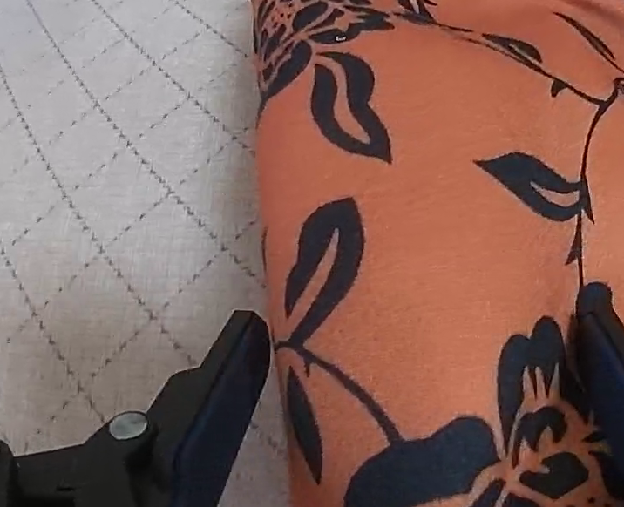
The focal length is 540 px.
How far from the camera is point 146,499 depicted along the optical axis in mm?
73

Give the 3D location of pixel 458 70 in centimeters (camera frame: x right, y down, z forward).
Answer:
(3.3, -4.2, 11.5)

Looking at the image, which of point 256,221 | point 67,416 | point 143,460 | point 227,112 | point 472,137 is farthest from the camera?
point 227,112

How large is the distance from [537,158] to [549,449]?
0.201ft

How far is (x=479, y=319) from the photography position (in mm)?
90

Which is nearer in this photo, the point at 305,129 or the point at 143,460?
the point at 143,460

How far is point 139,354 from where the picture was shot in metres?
0.16

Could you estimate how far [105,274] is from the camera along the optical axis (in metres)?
0.18

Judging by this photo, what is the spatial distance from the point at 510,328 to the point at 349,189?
40 mm

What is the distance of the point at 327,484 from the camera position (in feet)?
0.28

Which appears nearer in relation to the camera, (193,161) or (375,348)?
(375,348)

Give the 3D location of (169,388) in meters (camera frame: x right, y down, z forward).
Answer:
(-0.026, 0.024, 0.093)

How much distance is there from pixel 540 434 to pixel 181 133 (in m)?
0.17

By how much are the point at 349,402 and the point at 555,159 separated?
7.0 cm

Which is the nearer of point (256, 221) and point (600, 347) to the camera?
point (600, 347)

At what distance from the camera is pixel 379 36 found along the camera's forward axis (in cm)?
12.3

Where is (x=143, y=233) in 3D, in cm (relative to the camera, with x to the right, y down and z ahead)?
(-6.0, -0.6, 18.4)

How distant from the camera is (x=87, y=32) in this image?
25.5cm

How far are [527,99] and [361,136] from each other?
0.139 ft

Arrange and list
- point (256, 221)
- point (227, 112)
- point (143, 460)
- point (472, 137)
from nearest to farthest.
point (143, 460) < point (472, 137) < point (256, 221) < point (227, 112)

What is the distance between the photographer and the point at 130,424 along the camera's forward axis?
84 millimetres

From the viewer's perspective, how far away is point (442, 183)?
0.10 m

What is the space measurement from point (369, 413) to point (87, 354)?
0.11 m
